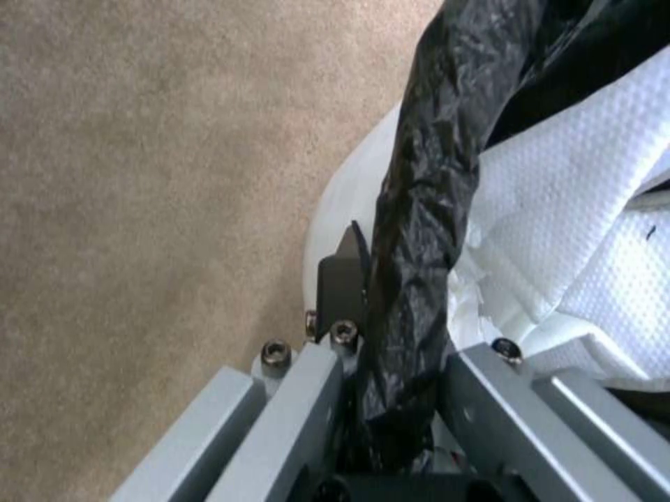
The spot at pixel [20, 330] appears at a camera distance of 336 mm.
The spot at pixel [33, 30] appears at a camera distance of 410 mm.
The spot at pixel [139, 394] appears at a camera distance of 360 mm.
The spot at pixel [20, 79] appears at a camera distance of 392 mm.
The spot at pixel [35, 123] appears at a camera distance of 386 mm.
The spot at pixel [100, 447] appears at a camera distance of 337 mm.
